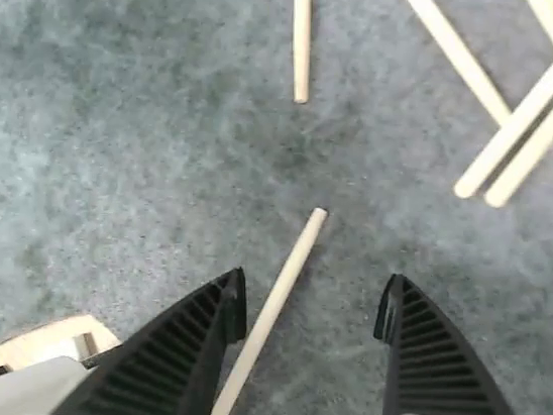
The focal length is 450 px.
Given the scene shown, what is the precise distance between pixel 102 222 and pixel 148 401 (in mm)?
114

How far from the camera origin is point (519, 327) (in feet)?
0.459

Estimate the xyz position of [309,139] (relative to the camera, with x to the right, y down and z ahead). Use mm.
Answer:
(12, -24, 162)

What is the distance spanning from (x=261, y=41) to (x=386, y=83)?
0.049m

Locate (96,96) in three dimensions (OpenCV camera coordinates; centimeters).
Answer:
(-7.4, -4.5, 18.8)

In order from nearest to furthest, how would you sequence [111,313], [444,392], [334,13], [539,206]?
[444,392], [539,206], [334,13], [111,313]

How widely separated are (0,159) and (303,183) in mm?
137

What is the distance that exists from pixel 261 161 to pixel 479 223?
0.077 meters

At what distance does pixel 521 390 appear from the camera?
0.139 m

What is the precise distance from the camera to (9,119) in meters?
0.200

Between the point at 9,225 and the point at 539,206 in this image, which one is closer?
the point at 539,206

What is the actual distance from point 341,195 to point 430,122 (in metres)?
0.037

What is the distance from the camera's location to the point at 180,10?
0.586 ft

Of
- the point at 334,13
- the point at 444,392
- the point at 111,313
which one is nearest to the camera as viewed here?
the point at 444,392

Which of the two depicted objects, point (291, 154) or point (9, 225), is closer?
point (291, 154)

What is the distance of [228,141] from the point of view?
6.71 inches

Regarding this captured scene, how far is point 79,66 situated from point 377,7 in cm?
12.2

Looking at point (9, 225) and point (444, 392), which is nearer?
point (444, 392)

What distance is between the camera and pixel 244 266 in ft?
0.546

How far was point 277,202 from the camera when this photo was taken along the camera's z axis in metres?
0.164

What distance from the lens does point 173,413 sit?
0.270 feet

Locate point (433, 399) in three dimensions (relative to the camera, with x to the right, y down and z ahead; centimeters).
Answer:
(2.9, 3.6, 8.4)

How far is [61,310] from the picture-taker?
18.8 centimetres
